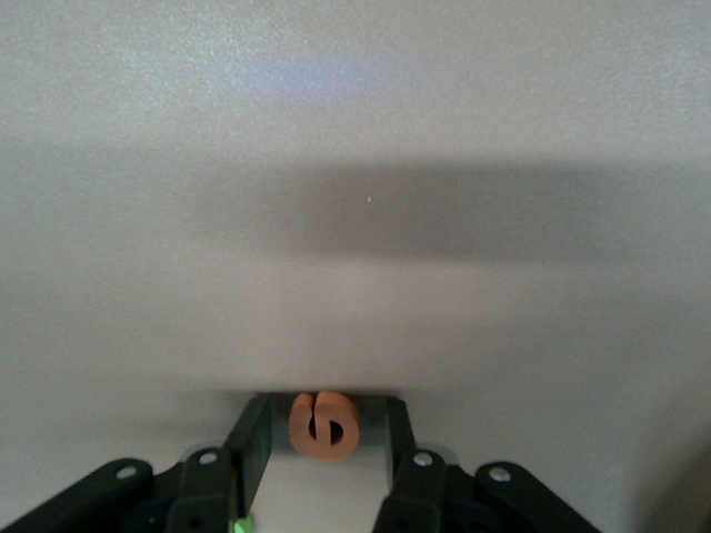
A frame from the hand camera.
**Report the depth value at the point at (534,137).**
I'd estimate 0.129 m.

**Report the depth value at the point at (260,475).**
I'd estimate 0.146 m.

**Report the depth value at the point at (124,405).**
I'd estimate 0.163 m.

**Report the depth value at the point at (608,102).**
I'd estimate 0.126 m.

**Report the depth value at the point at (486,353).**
I'd estimate 0.151 m.

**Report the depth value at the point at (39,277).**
I'd estimate 0.149 m.

